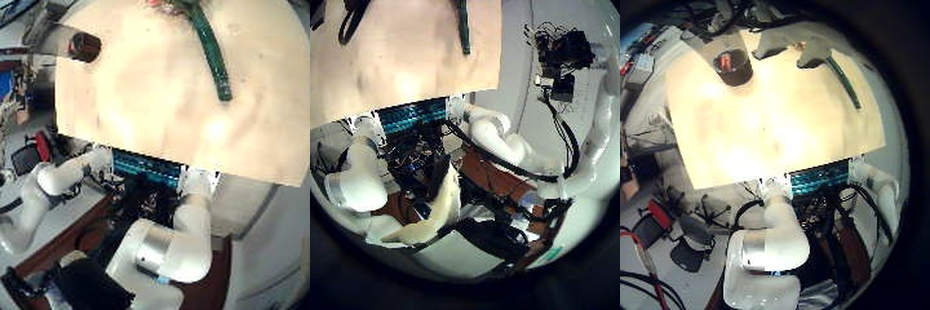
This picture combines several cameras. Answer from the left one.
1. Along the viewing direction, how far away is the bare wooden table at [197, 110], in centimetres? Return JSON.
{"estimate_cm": 30.2}
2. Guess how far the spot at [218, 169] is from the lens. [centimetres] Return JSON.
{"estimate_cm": 33.7}
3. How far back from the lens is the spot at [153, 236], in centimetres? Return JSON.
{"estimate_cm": 18.2}
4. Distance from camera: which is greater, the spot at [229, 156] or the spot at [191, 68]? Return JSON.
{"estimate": "spot at [229, 156]"}
